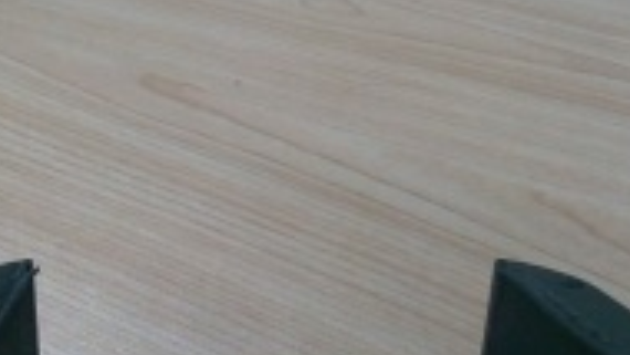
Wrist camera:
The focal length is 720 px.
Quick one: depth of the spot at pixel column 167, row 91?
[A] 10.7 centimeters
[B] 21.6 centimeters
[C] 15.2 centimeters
[B] 21.6 centimeters
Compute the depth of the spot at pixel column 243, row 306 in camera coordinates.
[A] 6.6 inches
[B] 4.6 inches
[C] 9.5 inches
[A] 6.6 inches
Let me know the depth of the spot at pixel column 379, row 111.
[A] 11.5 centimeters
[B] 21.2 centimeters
[B] 21.2 centimeters
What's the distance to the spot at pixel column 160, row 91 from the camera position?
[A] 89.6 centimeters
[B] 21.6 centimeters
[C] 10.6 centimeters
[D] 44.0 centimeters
[B] 21.6 centimeters
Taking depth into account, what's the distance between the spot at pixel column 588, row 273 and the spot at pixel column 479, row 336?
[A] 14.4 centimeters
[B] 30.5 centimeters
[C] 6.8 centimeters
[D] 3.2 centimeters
[D] 3.2 centimeters
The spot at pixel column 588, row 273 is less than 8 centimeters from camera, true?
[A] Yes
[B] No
[B] No
